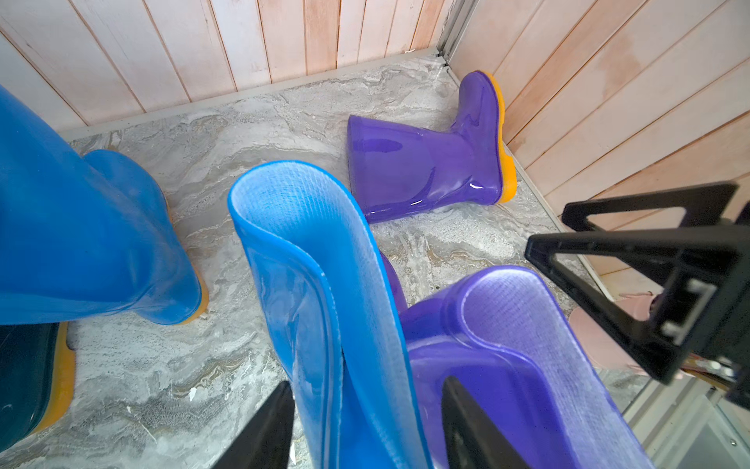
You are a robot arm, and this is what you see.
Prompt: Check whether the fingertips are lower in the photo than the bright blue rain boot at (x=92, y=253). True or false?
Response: True.

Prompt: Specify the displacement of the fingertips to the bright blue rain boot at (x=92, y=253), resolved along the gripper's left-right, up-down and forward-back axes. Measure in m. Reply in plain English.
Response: Looks like 0.159 m to the left, 0.014 m up and 0.070 m forward.

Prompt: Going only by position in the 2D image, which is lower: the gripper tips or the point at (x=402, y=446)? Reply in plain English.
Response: The point at (x=402, y=446) is lower in the 2D image.

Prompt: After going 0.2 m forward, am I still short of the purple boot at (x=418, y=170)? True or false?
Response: true

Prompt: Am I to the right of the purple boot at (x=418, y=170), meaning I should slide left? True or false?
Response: false

